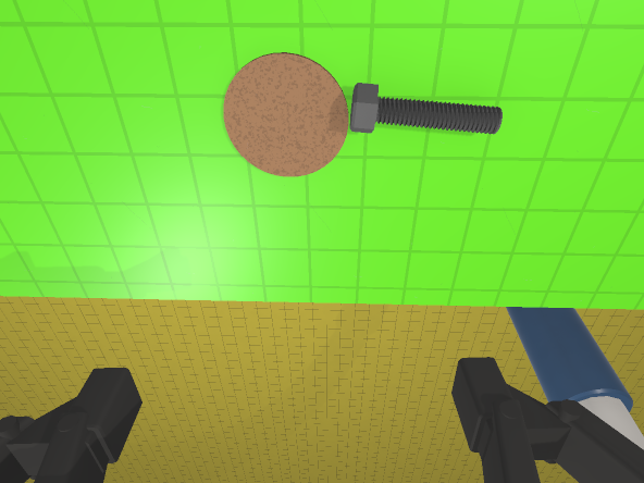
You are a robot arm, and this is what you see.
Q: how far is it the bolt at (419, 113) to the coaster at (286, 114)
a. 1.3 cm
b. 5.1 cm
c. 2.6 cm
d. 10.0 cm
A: d. 10.0 cm
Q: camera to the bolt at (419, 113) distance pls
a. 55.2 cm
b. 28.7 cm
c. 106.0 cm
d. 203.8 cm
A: b. 28.7 cm
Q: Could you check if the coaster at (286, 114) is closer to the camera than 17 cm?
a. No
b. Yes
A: a. No
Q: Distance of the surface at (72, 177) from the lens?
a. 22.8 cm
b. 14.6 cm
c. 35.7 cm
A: c. 35.7 cm
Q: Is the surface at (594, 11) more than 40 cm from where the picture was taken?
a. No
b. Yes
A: a. No
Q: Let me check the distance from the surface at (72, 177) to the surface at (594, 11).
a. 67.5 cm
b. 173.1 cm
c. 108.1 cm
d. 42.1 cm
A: d. 42.1 cm
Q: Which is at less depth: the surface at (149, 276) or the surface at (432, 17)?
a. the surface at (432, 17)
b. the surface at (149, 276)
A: a. the surface at (432, 17)
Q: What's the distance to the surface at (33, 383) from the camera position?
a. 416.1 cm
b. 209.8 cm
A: b. 209.8 cm
